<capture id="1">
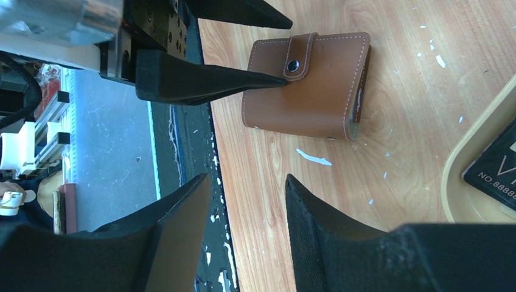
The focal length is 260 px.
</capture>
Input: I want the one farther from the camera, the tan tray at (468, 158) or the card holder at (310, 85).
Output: the card holder
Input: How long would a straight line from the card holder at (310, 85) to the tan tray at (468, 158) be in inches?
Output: about 4.1 inches
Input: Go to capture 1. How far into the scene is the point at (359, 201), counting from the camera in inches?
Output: about 7.4 inches
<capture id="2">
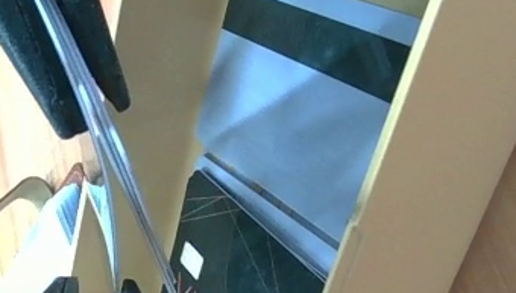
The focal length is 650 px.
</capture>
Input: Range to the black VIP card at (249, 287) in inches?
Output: about 7.3 inches
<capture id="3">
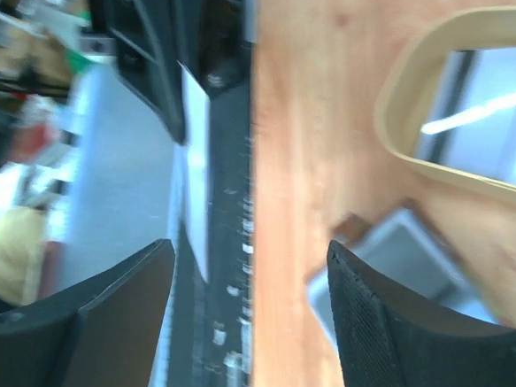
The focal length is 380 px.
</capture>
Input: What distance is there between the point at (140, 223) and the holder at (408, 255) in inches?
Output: about 14.5 inches
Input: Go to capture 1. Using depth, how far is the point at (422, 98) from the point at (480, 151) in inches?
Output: about 1.8 inches
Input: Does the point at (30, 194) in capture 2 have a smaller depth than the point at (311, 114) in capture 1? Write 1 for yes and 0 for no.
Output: 0
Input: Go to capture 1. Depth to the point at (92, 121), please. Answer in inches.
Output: about 21.3 inches
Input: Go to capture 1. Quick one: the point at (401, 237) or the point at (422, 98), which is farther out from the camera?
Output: the point at (422, 98)
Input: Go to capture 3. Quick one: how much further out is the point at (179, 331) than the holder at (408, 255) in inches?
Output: about 6.0 inches
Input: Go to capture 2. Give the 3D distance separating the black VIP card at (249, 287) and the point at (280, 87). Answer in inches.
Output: about 2.2 inches
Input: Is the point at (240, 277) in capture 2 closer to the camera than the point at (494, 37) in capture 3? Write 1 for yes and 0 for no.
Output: 1
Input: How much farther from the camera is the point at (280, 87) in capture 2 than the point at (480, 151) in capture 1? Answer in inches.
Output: 1.8 inches
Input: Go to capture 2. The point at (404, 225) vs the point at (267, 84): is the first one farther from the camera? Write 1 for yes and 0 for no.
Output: 0
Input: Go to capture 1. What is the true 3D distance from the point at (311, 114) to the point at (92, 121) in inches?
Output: about 20.4 inches
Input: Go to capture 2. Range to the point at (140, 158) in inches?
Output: about 8.1 inches
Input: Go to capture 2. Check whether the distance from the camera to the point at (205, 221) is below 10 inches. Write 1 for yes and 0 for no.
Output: 1
